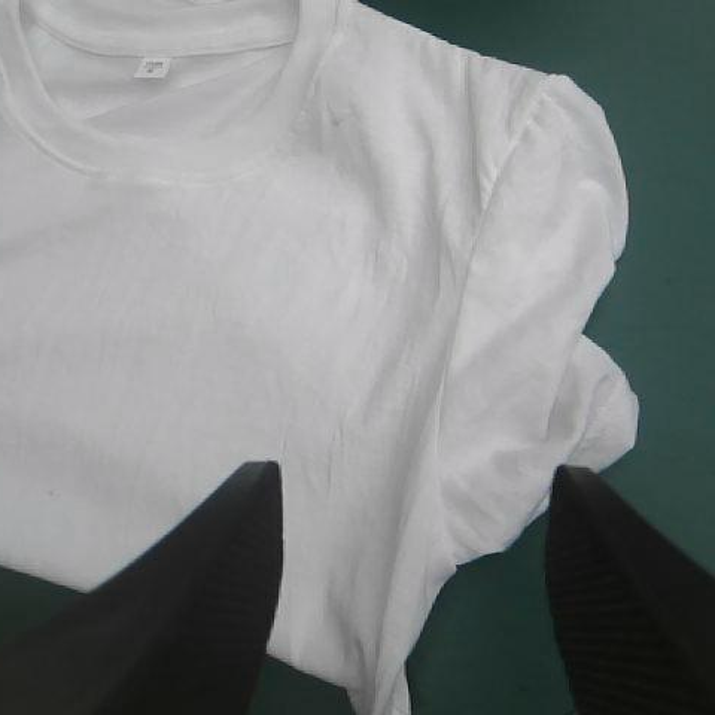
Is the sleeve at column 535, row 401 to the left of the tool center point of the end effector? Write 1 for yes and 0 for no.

0

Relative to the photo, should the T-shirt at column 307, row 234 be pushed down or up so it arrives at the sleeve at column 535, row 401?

down

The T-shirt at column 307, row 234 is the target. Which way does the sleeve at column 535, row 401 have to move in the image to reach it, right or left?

left

